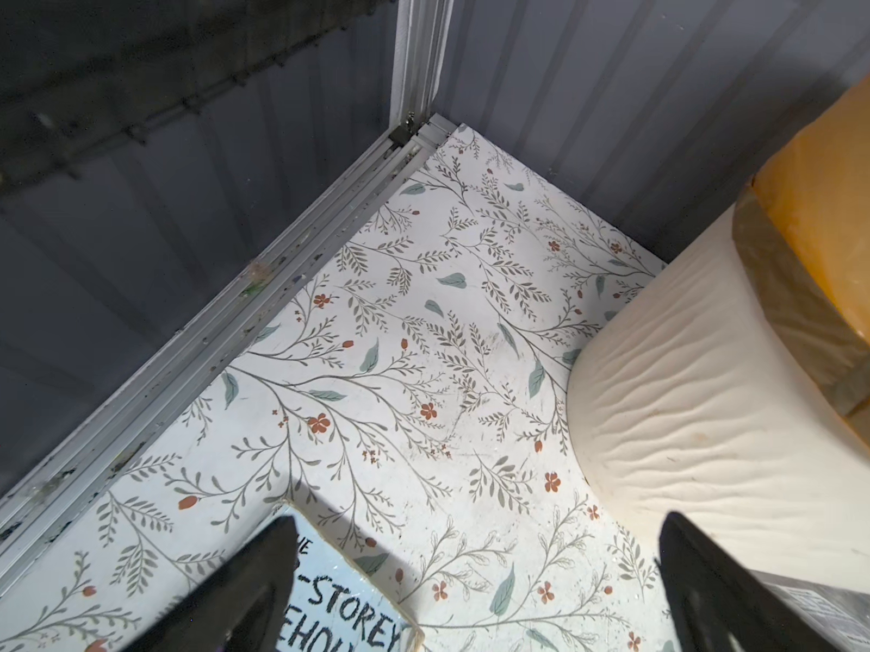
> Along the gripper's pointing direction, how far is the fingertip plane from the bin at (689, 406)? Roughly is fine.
11 centimetres.
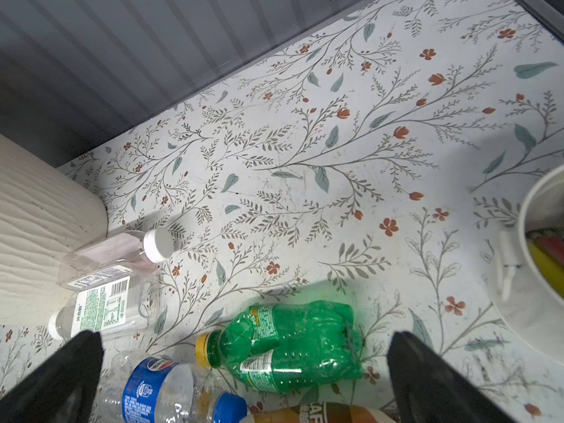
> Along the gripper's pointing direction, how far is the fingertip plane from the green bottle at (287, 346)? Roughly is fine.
10 centimetres.
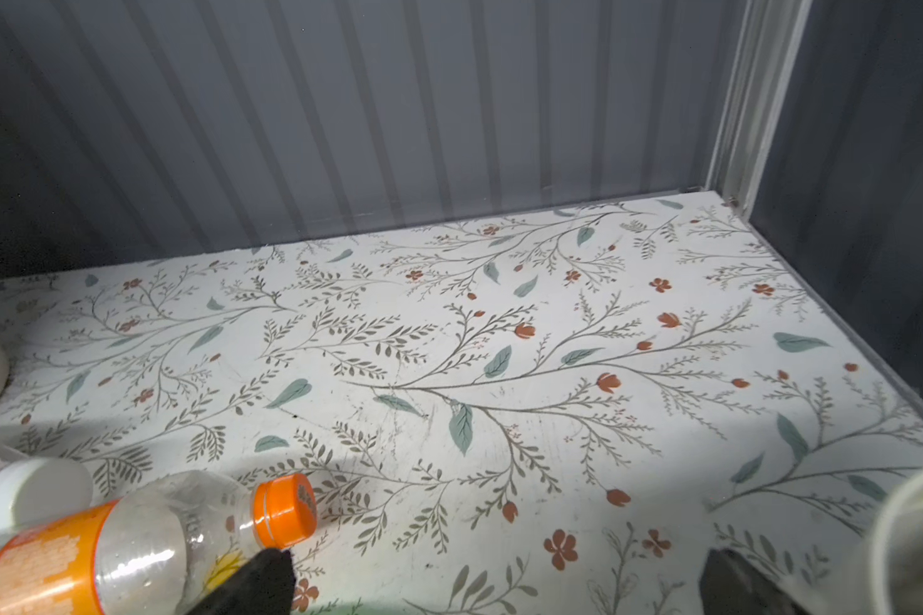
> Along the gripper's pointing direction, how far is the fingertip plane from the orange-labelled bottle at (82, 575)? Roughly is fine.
5 centimetres.
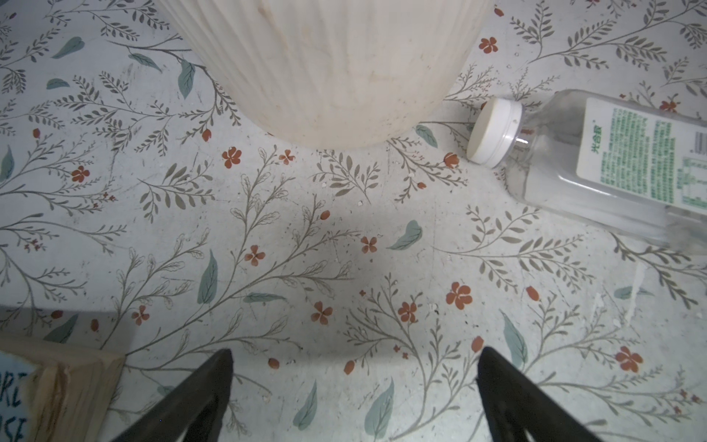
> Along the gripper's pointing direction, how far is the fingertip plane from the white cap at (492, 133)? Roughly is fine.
10 centimetres.
